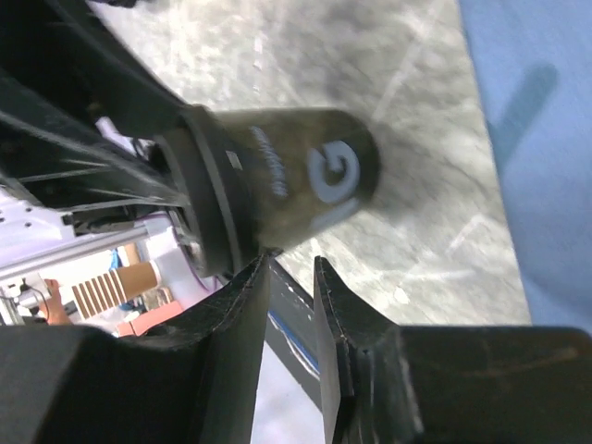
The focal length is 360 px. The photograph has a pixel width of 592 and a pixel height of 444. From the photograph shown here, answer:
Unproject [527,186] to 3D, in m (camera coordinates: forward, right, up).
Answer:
(0.131, 0.081, 0.012)

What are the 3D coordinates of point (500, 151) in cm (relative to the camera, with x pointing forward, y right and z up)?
(13.4, 7.4, 2.6)

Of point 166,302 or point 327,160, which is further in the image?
point 166,302

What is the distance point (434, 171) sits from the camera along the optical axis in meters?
0.179

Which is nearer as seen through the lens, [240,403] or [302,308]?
[240,403]

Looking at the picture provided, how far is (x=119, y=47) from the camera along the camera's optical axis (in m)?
0.184

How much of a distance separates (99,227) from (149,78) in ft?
1.143

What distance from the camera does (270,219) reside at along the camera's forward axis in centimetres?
15.3

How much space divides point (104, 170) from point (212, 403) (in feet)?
0.473

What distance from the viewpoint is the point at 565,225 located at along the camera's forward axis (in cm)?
12.7

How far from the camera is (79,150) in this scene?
16.0cm

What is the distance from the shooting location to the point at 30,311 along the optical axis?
0.923 metres

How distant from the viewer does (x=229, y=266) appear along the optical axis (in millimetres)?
158

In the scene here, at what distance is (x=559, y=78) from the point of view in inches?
4.53

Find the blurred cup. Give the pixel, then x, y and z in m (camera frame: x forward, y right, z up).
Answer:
(305, 177), at (0.165, 0.001, 0.019)

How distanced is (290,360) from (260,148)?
28.9cm

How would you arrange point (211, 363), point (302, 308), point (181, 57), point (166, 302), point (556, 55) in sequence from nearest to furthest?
point (211, 363) → point (556, 55) → point (302, 308) → point (181, 57) → point (166, 302)

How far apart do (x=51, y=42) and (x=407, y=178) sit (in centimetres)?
19.6
